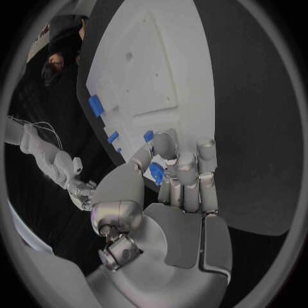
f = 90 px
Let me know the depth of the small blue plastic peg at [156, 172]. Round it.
24 centimeters
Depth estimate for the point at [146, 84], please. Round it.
12 centimeters
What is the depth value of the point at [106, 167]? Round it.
120 centimeters
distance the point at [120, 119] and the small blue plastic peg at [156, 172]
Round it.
15 centimeters
